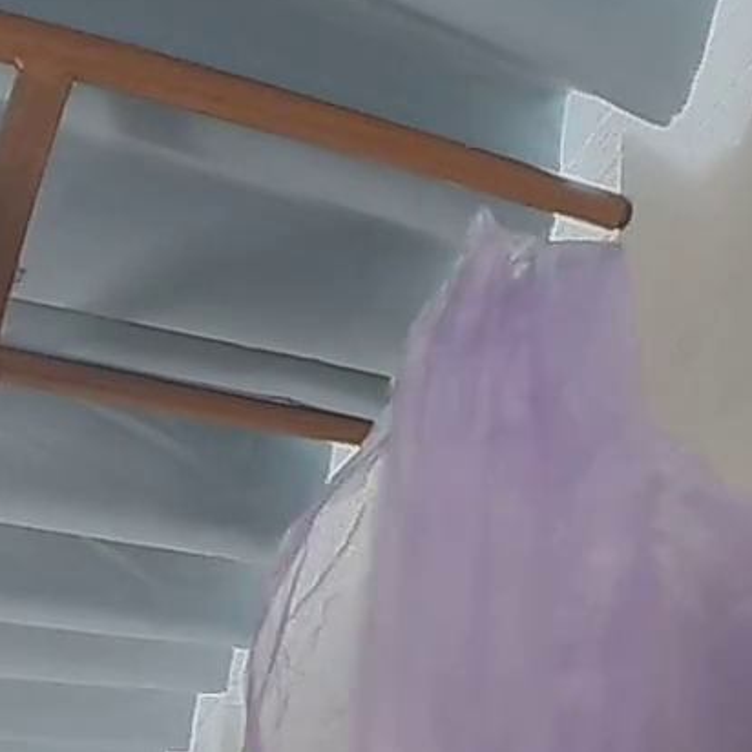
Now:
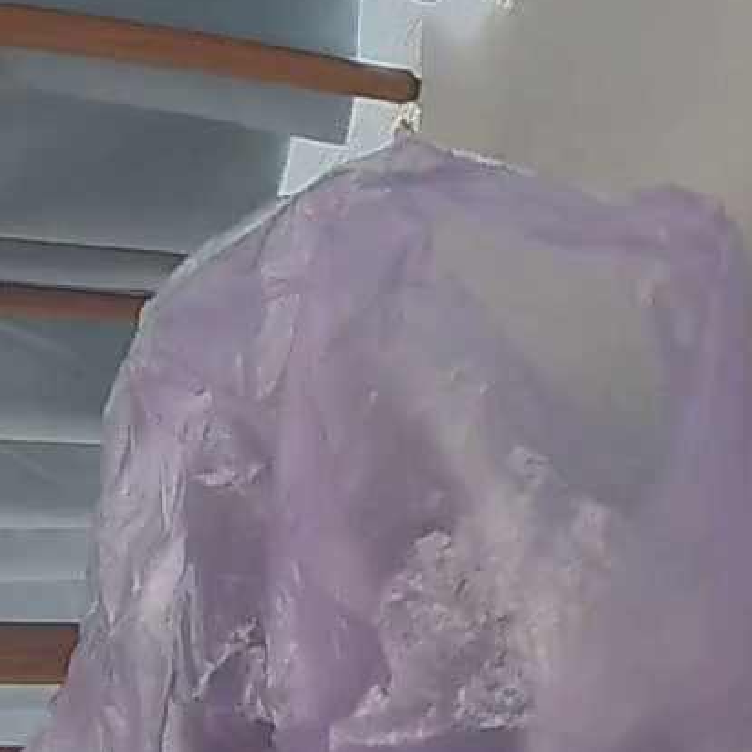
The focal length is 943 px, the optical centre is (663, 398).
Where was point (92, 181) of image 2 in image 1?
[253, 277]
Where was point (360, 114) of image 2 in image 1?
[557, 235]
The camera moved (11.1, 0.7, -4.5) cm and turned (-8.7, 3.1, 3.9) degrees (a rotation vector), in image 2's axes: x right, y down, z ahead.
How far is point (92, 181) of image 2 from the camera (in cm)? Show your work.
Match in image 1: (253, 277)
Lens distortion: too large to triangulate
Depth ≈ 69.6 cm
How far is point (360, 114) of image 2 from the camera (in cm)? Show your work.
Match in image 1: (557, 235)
Lens distortion: too large to triangulate
Depth ≈ 70.0 cm
